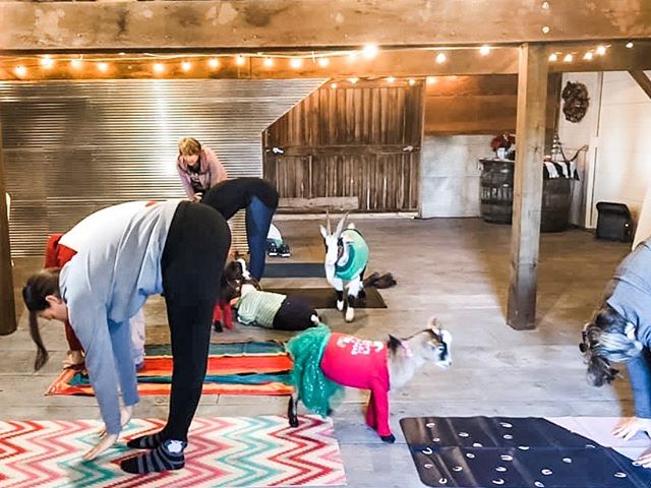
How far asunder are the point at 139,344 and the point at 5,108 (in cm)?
452

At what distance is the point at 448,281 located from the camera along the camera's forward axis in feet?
19.1

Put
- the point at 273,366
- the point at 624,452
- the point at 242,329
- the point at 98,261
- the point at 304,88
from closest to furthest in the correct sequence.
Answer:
1. the point at 98,261
2. the point at 624,452
3. the point at 273,366
4. the point at 242,329
5. the point at 304,88

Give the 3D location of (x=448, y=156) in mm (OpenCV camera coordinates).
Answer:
(1799, -1292, 9688)

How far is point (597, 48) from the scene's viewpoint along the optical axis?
6164mm

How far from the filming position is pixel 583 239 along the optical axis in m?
7.88

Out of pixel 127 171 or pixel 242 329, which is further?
pixel 127 171

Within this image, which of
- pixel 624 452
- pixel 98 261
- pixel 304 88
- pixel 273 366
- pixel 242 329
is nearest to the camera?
pixel 98 261

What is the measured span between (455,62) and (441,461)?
523 cm

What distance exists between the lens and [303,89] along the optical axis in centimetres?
712

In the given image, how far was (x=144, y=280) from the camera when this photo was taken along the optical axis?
2.41m

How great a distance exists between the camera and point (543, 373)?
12.1 feet

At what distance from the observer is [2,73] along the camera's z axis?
703 cm

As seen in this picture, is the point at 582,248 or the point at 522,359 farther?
the point at 582,248

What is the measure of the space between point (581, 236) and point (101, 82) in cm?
585

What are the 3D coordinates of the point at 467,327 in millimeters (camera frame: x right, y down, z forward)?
(963, 569, 4477)

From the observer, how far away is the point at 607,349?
2.62 m

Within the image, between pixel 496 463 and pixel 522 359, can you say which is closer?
pixel 496 463

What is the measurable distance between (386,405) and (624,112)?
6.29m

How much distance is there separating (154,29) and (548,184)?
19.2ft

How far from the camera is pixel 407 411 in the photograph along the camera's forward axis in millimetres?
3211

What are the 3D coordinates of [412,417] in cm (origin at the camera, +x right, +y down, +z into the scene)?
(41, 83, 314)

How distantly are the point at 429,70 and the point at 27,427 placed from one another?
5.38 meters
